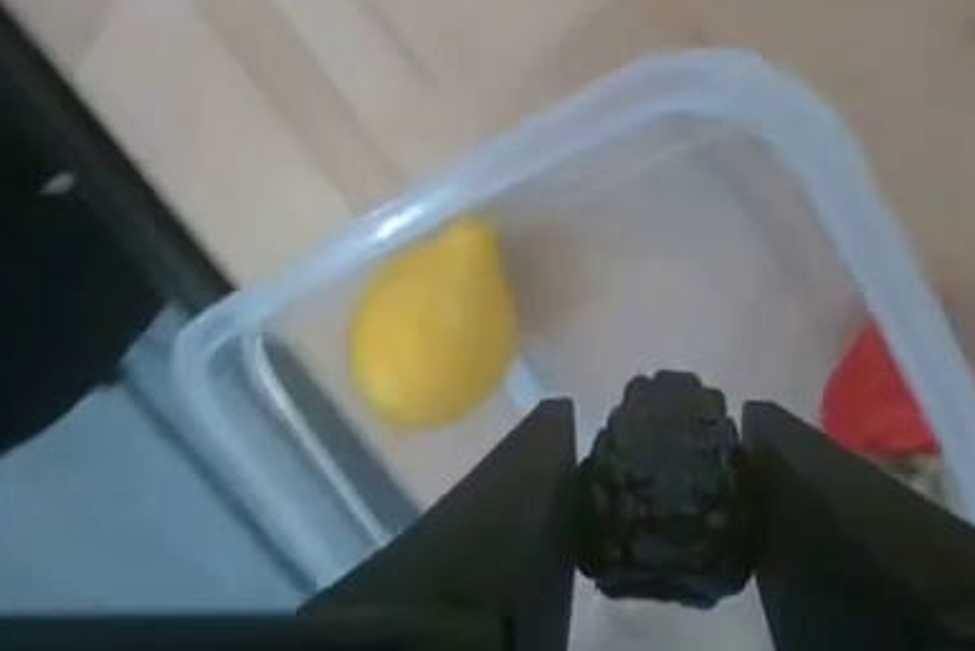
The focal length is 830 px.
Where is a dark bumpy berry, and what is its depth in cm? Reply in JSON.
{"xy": [664, 495], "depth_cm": 9.3}
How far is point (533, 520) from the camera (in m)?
0.069
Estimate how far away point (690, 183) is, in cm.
19.4
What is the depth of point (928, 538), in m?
0.065
